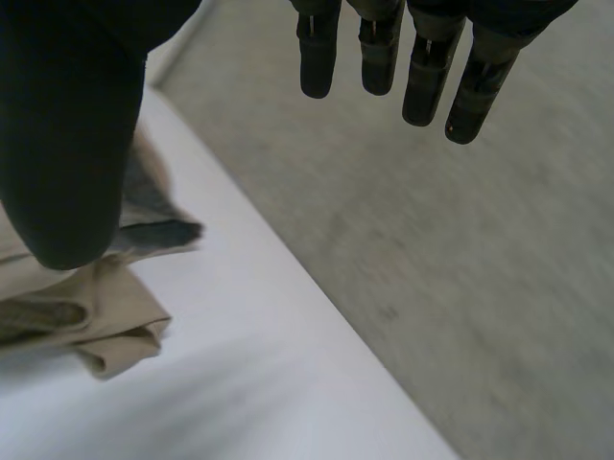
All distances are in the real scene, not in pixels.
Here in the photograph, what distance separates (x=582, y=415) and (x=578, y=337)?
0.11 metres

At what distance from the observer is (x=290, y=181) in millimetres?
748

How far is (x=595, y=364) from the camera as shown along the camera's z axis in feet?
1.73

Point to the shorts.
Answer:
(106, 327)

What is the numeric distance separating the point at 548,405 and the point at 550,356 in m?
0.07

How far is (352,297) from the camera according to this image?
2.260 feet

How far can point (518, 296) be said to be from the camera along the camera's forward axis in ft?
1.86

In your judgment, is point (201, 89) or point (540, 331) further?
point (201, 89)

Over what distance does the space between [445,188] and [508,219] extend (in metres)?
0.11

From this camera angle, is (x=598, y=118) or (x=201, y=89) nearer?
(x=598, y=118)

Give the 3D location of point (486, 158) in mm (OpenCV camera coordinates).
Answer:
(288, -107, 590)

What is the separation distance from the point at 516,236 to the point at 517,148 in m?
0.13

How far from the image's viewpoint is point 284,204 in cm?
75.5

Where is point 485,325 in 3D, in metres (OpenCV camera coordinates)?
(0.284, 0.154, 0.586)

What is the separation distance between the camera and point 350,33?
2.298ft

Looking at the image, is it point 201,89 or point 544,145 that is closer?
point 544,145

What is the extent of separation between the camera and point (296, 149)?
74.2 centimetres

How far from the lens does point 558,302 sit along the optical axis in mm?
545
